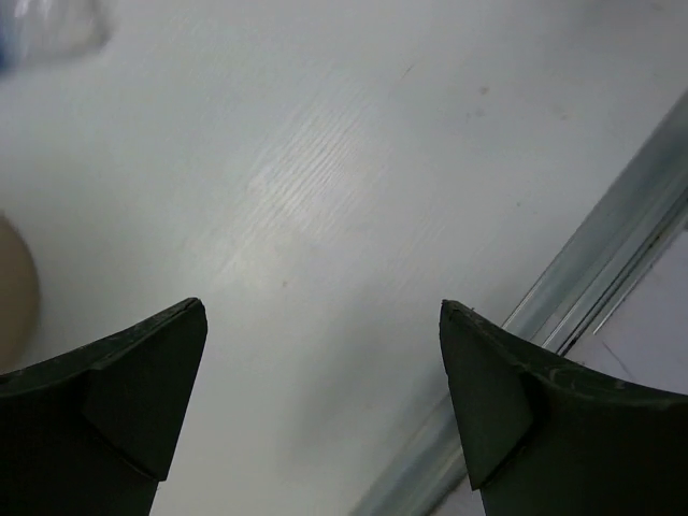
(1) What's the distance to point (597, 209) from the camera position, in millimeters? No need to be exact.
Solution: 273 millimetres
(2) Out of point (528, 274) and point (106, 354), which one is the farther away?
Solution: Point (528, 274)
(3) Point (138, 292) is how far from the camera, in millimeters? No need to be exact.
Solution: 298 millimetres
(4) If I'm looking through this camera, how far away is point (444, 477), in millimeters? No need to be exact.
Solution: 276 millimetres
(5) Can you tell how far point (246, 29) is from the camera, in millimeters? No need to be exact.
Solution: 294 millimetres
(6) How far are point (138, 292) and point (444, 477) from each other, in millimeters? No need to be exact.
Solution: 244 millimetres
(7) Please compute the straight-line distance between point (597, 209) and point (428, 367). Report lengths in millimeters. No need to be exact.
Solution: 151 millimetres
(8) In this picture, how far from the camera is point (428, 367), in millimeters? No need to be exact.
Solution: 281 millimetres
